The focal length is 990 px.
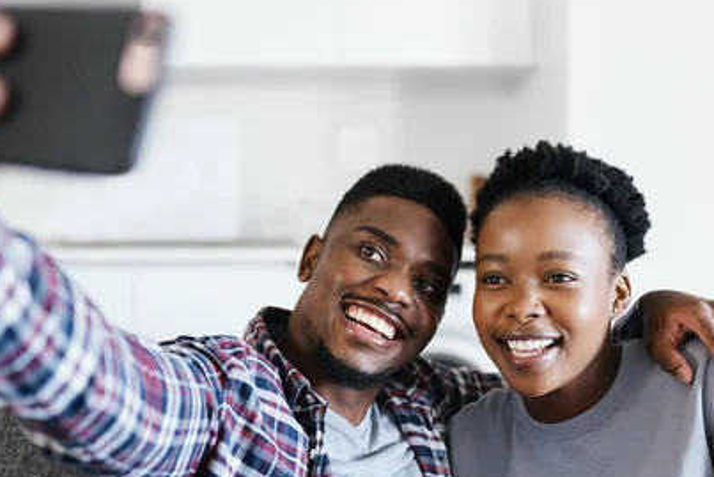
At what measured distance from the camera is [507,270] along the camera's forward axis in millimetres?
1245

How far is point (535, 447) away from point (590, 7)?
2468mm

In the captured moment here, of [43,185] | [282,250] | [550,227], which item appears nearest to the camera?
[550,227]

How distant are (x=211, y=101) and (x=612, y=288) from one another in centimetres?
306

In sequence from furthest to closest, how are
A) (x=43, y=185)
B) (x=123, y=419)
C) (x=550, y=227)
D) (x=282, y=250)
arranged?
(x=43, y=185)
(x=282, y=250)
(x=550, y=227)
(x=123, y=419)

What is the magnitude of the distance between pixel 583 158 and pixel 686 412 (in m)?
0.34

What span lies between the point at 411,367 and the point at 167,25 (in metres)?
0.96

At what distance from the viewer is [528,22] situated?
3.78 meters

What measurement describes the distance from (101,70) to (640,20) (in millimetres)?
3202

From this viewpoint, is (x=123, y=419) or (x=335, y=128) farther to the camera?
(x=335, y=128)

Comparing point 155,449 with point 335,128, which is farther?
point 335,128

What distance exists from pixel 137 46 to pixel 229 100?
3.66 metres

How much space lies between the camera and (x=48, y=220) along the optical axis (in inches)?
160

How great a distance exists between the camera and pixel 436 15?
147 inches

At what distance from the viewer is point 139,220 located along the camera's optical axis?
4.12 metres

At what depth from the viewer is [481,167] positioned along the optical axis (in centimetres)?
418

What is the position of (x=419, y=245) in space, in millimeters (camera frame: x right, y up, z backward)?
(81, -10, -1311)

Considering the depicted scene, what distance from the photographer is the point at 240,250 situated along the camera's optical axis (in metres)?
3.38

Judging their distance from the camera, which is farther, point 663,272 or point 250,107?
point 250,107

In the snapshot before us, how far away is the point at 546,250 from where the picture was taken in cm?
122

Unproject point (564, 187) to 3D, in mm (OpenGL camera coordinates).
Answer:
(262, 65, -1278)

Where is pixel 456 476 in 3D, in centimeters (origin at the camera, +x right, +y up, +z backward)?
(13, -31, -130)

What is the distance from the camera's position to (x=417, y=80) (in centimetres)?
415
